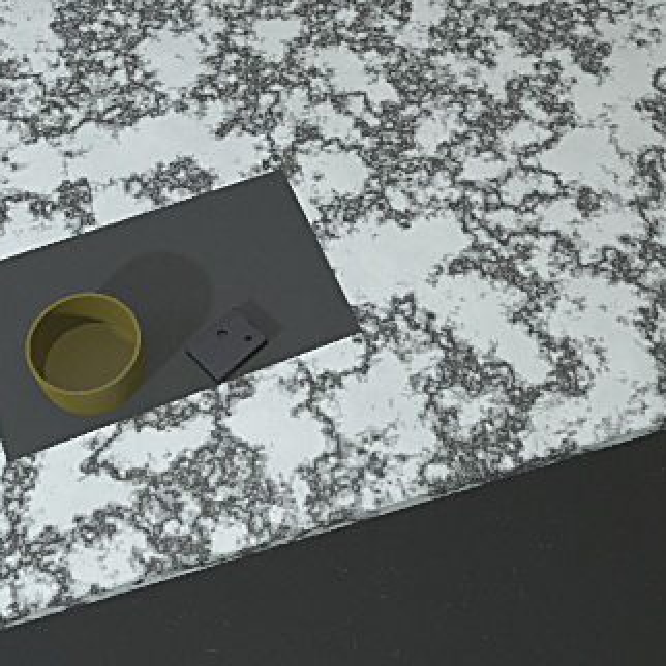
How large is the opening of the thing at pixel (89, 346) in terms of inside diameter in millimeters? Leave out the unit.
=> 94
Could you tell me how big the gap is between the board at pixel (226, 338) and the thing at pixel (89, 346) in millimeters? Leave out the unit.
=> 37
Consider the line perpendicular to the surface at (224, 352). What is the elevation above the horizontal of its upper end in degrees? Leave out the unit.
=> 90
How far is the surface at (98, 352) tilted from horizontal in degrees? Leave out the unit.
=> 0
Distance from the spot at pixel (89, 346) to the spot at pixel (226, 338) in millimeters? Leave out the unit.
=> 129
